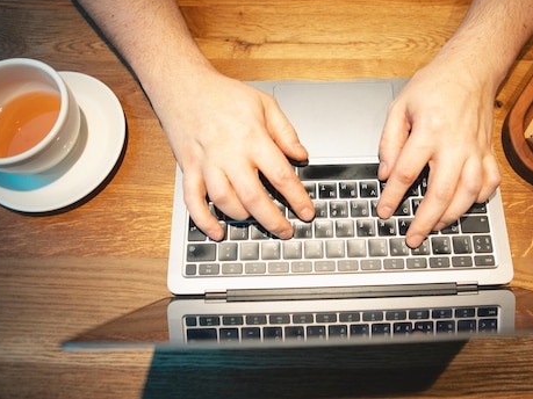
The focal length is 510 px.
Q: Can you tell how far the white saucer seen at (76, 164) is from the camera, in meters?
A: About 0.480 m.
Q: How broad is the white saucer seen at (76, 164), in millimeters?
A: Just about 139 mm.
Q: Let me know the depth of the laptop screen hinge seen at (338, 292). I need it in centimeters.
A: Approximately 44.7 cm.
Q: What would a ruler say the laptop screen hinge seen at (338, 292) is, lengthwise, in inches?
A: It's 8.6 in long.
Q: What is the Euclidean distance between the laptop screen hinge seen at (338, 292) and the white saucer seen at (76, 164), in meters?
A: approx 0.271 m
